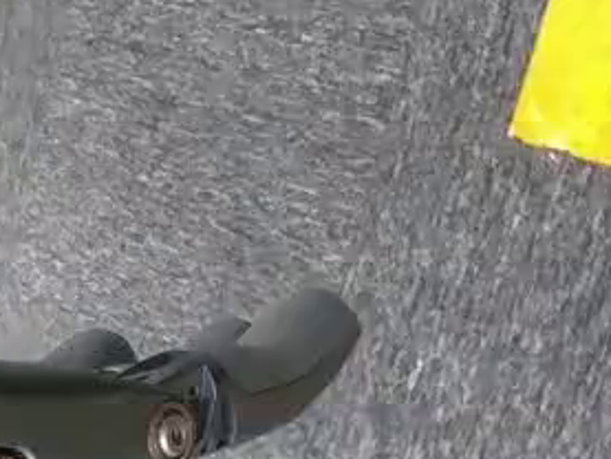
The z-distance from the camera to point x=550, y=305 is 66.9 cm.
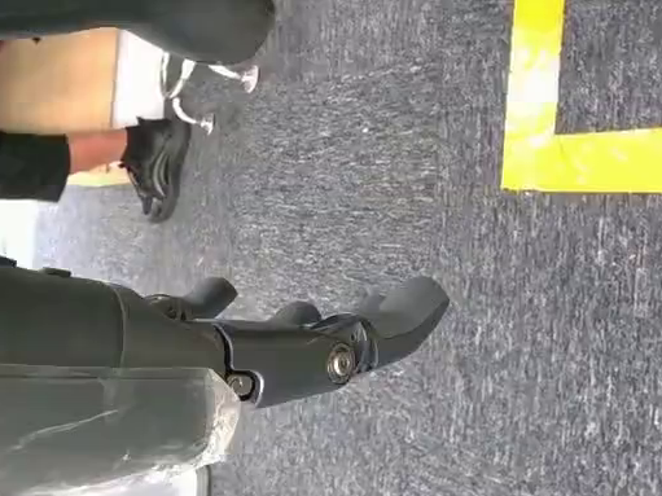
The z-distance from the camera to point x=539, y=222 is 65.0 cm.
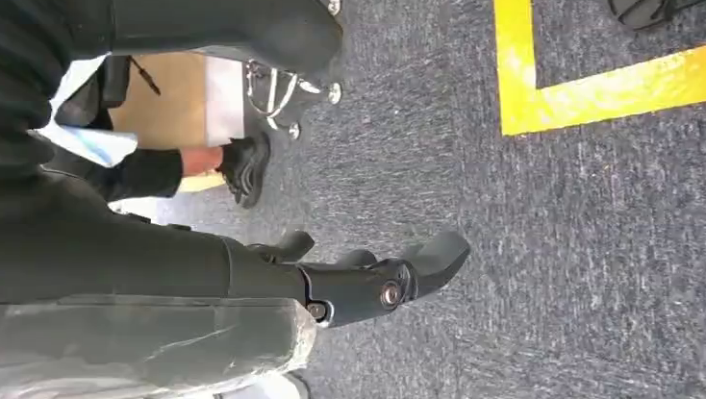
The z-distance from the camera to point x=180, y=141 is 136.4 cm.
